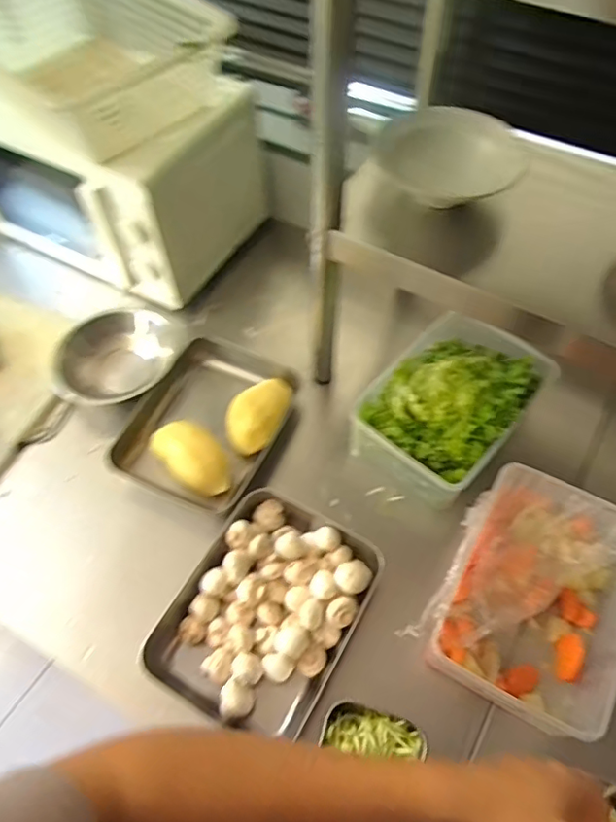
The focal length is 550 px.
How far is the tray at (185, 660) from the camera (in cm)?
66.7
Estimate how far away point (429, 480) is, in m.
0.735
